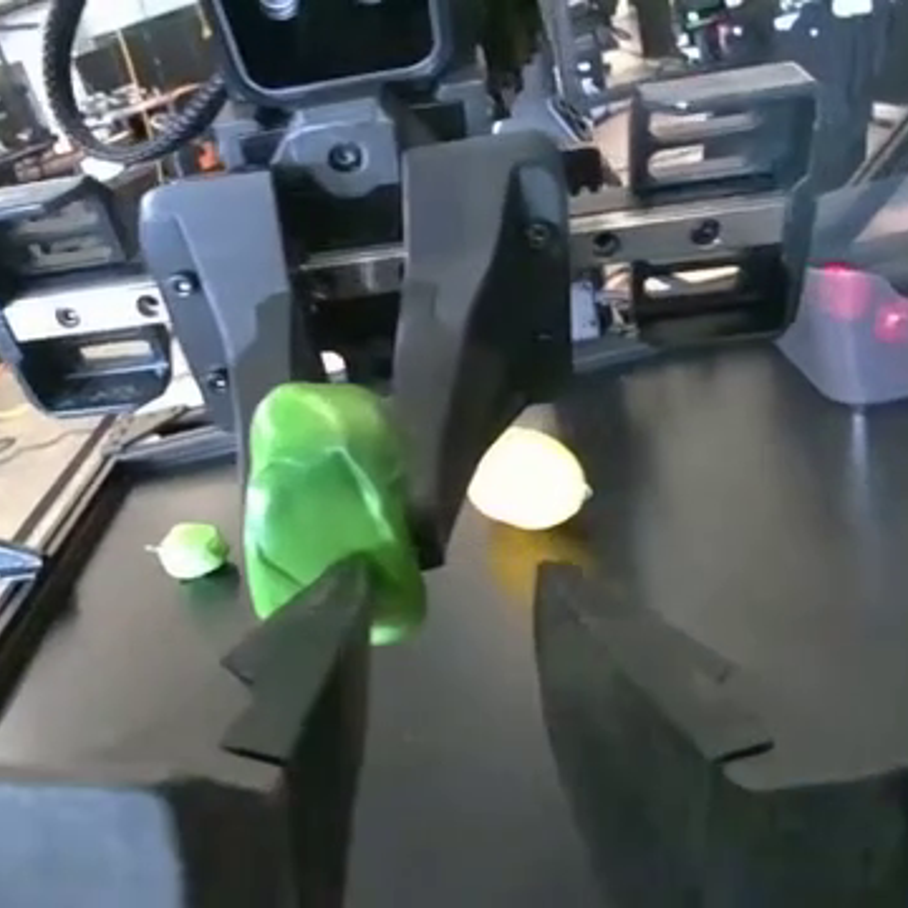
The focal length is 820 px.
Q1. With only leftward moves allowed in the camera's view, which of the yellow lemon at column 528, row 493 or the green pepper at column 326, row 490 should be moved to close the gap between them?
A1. The yellow lemon

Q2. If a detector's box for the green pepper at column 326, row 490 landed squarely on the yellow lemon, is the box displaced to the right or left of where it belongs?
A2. Right

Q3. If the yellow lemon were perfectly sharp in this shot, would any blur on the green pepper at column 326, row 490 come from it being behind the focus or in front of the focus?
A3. In front of the focus

